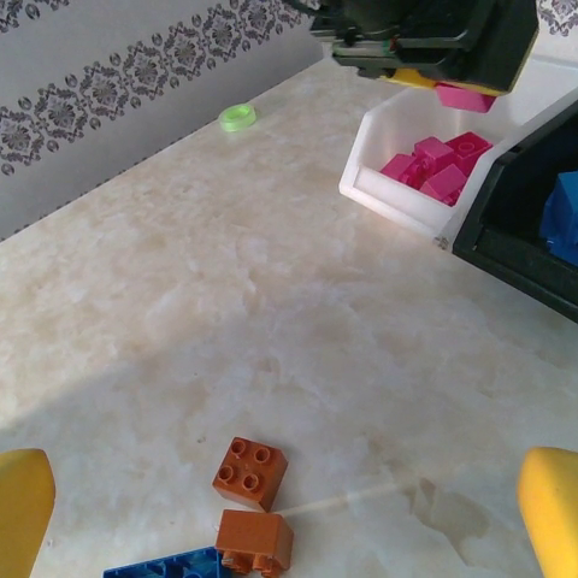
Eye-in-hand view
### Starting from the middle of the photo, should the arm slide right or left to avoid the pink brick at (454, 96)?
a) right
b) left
b

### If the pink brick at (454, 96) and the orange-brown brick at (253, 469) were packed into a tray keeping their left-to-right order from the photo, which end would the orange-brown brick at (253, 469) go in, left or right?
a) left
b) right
a

